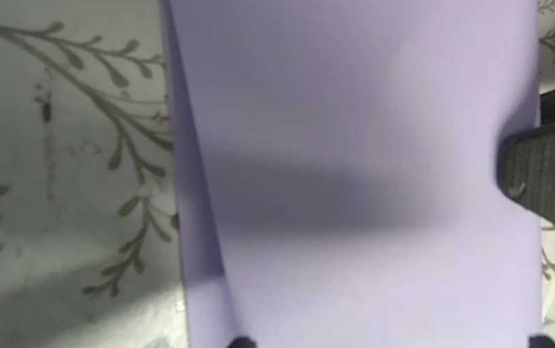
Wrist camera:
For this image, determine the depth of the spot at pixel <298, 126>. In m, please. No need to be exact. Roughly 0.11 m
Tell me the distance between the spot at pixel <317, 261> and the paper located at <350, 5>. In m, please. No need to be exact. Roughly 0.06 m
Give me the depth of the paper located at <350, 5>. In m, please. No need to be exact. Roughly 0.10 m
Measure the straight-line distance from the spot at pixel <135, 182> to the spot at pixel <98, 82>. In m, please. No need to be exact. Roughly 0.02 m
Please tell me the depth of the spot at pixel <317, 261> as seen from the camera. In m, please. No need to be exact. Roughly 0.12 m
